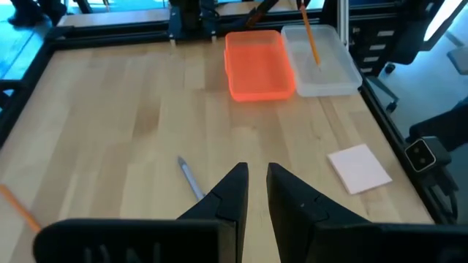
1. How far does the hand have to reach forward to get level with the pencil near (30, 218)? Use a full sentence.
In the gripper's forward direction, the gap from the tips to the pencil near (30, 218) measures 19.5cm.
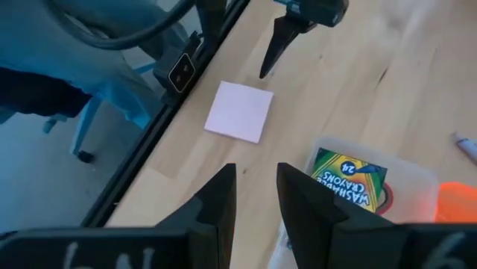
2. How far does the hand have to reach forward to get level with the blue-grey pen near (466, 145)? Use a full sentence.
In the gripper's forward direction, the gap from the tips to the blue-grey pen near (466, 145) measures 16.8cm.
